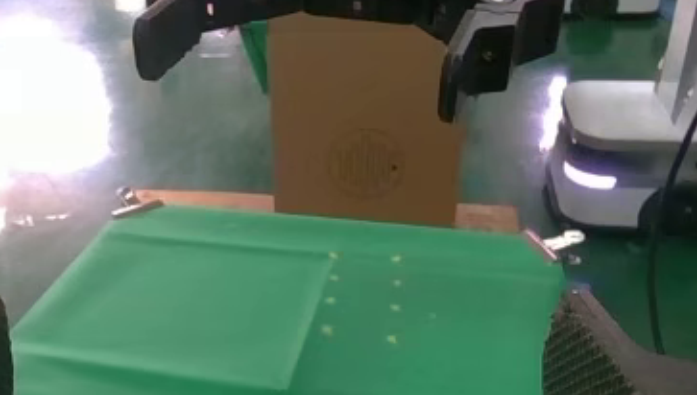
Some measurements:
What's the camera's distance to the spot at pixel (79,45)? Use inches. The spot at pixel (79,45) sits about 141.3 inches away.
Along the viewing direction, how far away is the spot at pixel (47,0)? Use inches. Depth: 160.9 inches.
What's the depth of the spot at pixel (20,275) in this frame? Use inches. 82.6 inches or so.
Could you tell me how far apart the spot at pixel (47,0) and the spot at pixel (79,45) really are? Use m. Somewhere around 0.675 meters.
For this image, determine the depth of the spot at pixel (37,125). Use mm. I'd estimate 2887 millimeters.
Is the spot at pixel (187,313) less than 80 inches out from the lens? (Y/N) Y
